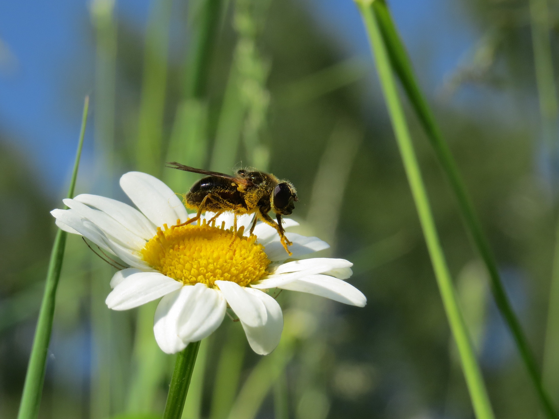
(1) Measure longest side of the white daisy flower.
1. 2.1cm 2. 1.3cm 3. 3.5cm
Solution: 3.
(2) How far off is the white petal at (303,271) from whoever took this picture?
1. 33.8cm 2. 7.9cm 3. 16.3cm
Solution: 2.
